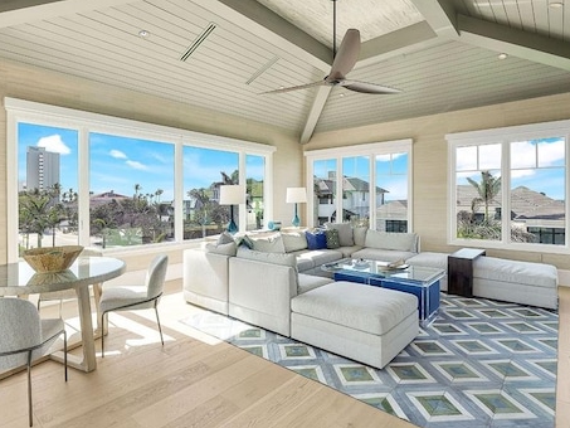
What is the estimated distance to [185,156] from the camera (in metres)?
5.87

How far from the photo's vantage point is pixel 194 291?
418 centimetres

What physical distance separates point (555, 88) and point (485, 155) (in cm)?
130

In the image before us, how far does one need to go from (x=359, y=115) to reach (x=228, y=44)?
326 cm

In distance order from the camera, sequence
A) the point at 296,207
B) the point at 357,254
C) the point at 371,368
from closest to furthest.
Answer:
the point at 371,368 → the point at 357,254 → the point at 296,207

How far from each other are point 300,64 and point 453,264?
12.5 ft

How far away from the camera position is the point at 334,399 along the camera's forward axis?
7.75 ft

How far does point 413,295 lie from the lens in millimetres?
3440

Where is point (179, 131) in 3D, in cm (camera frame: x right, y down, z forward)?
(-178, -139, 556)

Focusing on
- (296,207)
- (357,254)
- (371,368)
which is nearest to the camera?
(371,368)

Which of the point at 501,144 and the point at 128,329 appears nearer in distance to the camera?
the point at 128,329

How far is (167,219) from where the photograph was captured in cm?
566

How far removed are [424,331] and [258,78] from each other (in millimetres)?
4409

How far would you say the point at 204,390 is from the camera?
7.97 ft

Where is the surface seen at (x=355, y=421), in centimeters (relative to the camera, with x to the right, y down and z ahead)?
(42, 125, 215)

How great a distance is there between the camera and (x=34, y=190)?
412 centimetres

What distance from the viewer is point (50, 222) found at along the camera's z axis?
4284 millimetres

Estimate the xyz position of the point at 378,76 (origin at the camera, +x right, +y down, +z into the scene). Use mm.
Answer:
(1548, -2324, 5725)

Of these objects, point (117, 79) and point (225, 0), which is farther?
point (117, 79)

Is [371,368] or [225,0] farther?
[225,0]

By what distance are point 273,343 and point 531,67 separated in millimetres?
5196

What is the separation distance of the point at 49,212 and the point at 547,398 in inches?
209

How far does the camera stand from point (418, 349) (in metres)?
3.15
